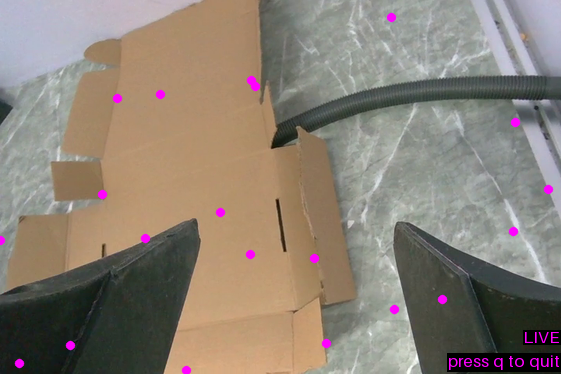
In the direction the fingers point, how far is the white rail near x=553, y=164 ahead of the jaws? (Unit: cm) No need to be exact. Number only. 15
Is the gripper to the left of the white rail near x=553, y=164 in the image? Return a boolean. true
